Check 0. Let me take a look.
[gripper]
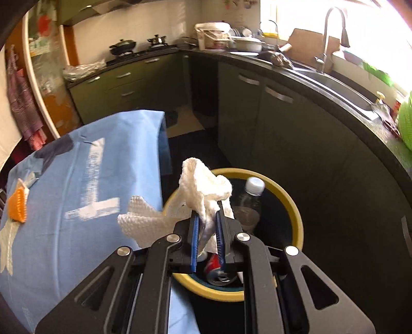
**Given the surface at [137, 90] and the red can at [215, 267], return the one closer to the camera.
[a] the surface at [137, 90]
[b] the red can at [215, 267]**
b

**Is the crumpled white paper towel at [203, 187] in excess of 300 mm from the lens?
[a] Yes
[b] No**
b

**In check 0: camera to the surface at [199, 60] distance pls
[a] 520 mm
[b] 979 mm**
b

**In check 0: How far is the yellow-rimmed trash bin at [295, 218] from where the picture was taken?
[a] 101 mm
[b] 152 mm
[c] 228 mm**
c

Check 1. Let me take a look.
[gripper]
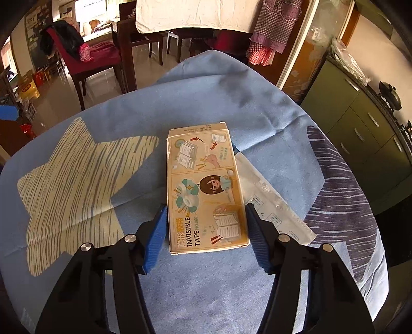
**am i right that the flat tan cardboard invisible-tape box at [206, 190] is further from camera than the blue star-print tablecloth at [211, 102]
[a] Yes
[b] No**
b

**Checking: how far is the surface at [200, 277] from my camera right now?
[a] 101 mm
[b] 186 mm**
a

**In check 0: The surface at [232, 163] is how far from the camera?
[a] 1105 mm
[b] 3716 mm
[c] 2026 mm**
a

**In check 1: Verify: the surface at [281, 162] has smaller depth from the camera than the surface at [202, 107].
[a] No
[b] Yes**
b

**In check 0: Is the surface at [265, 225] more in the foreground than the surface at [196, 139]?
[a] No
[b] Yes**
b

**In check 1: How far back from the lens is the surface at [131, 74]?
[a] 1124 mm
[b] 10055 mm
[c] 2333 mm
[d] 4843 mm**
a

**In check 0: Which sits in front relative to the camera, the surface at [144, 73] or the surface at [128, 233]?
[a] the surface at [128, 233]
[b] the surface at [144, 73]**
a

